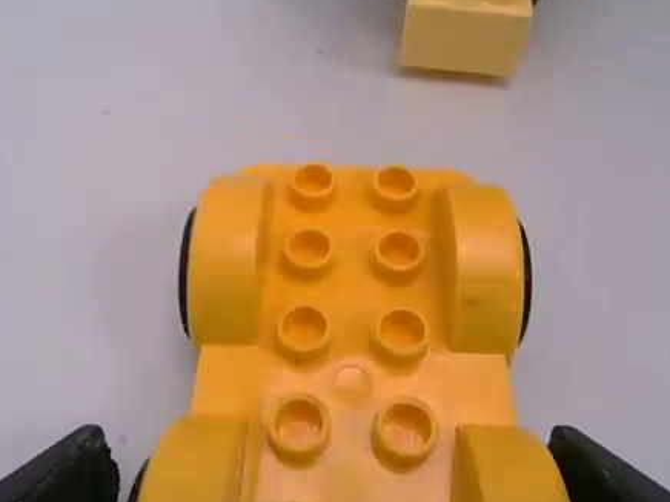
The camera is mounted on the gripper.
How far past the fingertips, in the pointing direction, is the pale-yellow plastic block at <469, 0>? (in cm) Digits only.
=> 9.7
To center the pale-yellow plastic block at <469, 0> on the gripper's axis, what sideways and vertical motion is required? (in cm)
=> right: 3.8 / up: 6.1
